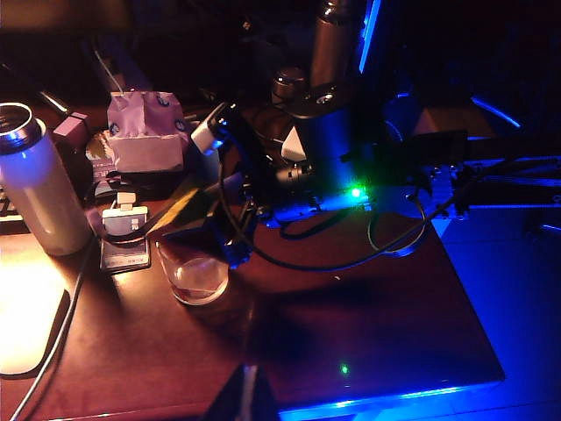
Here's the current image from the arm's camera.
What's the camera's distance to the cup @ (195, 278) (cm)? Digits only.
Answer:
45.3
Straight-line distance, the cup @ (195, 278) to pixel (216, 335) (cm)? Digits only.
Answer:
7.8
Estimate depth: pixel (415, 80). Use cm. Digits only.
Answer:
85.3
